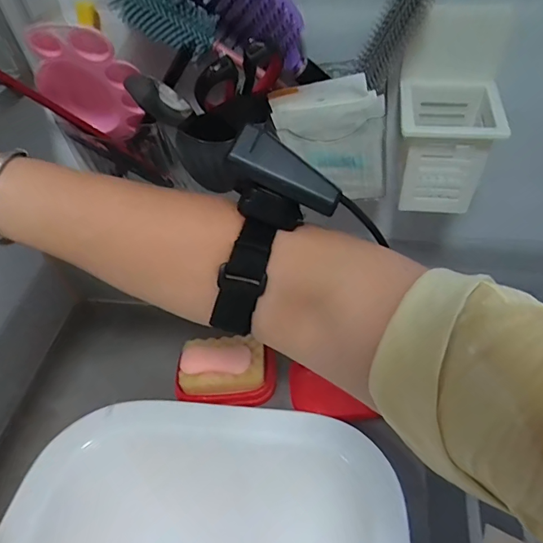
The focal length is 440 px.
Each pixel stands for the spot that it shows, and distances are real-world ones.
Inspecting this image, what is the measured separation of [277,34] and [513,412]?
383 millimetres

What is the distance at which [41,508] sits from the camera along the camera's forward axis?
1.593 ft

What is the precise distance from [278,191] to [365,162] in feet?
0.718

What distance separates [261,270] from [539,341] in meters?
0.143

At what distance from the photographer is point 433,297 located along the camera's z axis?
20.7cm

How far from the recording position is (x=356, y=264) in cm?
24.9

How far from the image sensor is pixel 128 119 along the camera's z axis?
467 mm

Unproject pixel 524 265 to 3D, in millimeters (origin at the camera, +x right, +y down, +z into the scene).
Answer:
(369, -9, 619)

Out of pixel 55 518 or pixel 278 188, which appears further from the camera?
pixel 55 518

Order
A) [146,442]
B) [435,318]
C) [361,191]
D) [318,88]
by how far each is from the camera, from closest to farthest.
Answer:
[435,318] → [318,88] → [361,191] → [146,442]

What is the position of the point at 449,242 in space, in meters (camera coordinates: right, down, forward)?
(0.255, -0.041, 0.615)

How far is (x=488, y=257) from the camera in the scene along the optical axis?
622 mm

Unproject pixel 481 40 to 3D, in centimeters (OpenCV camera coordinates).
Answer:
(22.5, -24.6, 46.3)

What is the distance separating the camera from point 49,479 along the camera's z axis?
0.498m

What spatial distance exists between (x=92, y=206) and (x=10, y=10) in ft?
0.953

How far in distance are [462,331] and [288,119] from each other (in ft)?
0.941

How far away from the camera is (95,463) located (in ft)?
1.710

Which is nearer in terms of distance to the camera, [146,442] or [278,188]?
[278,188]

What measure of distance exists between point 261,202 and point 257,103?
199 millimetres

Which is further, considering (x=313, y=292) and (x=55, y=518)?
(x=55, y=518)

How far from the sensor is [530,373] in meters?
0.172

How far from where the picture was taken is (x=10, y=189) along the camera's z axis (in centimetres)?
24.4

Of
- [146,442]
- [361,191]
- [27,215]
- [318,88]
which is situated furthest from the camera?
[146,442]
